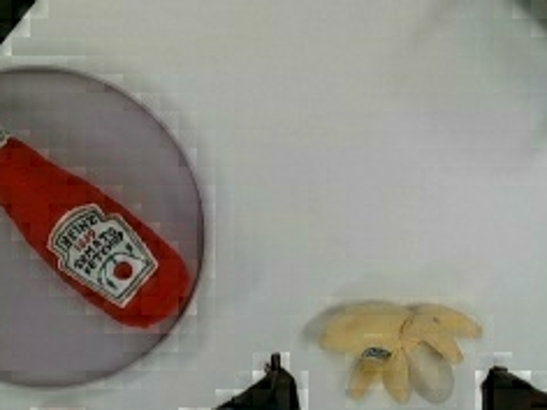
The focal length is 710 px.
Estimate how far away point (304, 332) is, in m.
0.57
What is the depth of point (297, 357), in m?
0.57
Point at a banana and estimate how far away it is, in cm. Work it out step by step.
Position in the image: (399, 348)
Edge pixels: (319, 347), (463, 354)
Span in the image = sqrt((463 - 319)**2 + (354 - 347)**2) = 144 px
Actual span ~ 11.4 cm
Distance from the camera = focal length * actual span / span in the image = 710 * 11.4 / 144 = 56.2 cm
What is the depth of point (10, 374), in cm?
55.3
